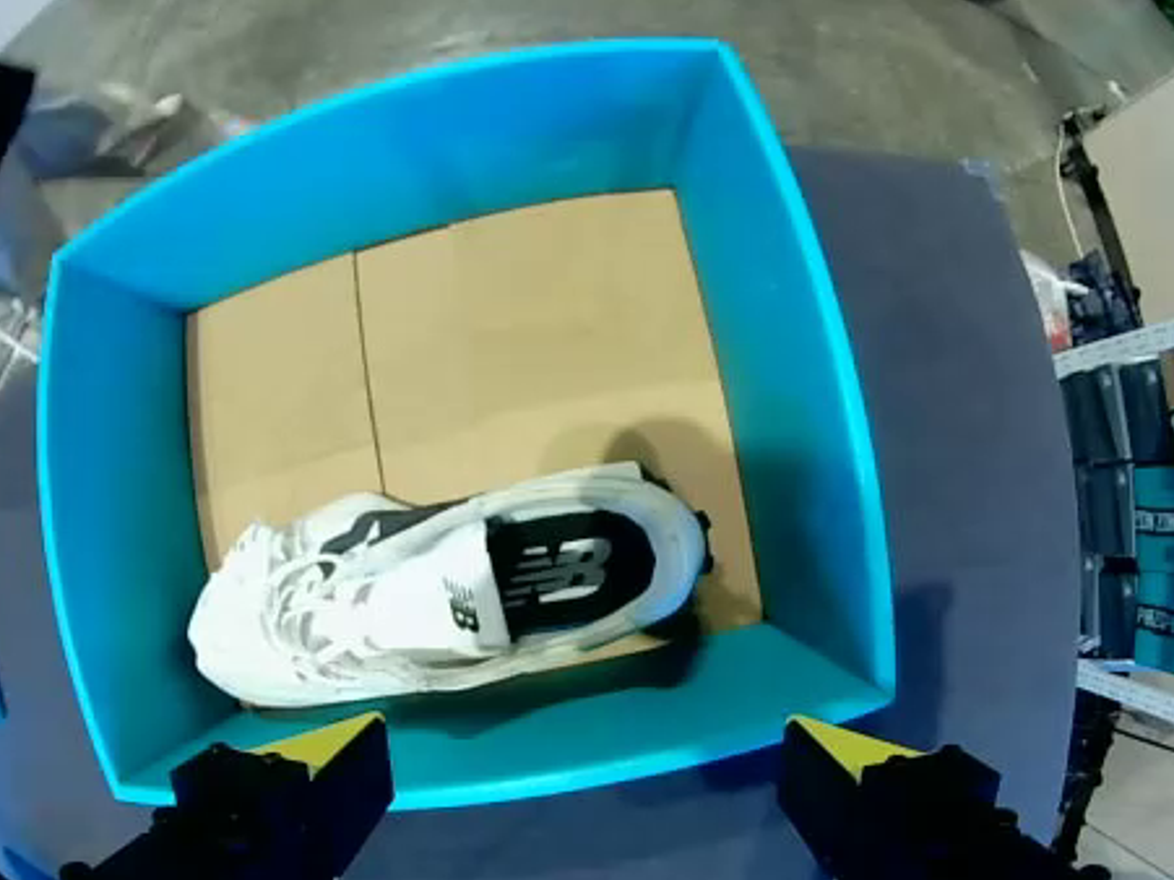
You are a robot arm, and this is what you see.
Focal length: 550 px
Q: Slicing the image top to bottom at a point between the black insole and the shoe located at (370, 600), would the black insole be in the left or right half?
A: right
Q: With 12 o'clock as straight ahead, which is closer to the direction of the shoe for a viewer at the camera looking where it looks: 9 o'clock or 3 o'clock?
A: 9 o'clock
